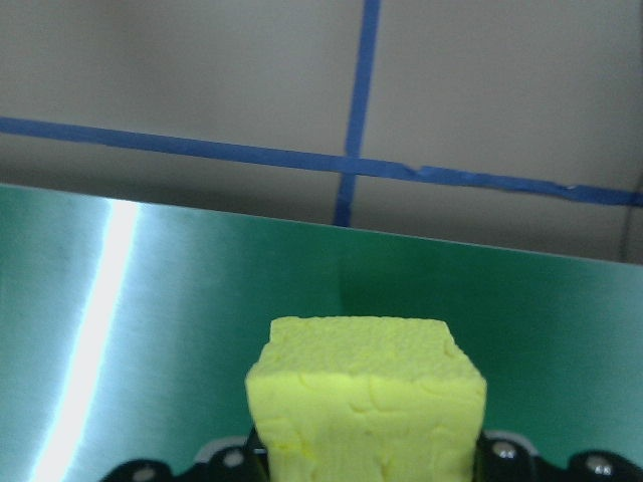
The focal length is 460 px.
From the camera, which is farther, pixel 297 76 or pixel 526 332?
pixel 297 76

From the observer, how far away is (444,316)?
206 millimetres

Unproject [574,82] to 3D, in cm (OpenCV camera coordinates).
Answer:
(14.6, -9.2, 27.2)

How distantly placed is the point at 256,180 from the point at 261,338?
0.345 ft

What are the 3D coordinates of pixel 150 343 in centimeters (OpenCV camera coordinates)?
(-7.9, 4.7, 20.8)

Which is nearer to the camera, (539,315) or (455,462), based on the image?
(455,462)

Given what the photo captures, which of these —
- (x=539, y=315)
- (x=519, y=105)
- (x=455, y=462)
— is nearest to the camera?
(x=455, y=462)

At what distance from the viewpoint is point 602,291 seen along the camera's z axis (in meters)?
0.205

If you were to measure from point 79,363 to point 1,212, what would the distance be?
76mm

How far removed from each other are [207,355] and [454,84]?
20.3 centimetres

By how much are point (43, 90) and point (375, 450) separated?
280 mm

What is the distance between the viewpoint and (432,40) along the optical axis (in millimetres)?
273

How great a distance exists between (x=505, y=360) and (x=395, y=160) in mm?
128

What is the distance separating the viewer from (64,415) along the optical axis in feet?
0.683

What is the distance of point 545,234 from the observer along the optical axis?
0.273 metres

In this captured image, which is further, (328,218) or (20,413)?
(328,218)

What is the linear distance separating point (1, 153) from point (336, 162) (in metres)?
0.201

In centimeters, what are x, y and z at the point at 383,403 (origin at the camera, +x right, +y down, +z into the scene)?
(1.5, 4.1, 11.7)

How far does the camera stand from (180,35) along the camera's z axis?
0.275 m

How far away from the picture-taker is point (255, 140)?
275mm

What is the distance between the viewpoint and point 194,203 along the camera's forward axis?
0.276 meters

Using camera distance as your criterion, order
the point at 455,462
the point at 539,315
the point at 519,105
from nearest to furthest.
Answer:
the point at 455,462 → the point at 539,315 → the point at 519,105

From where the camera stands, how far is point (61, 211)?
0.207 meters
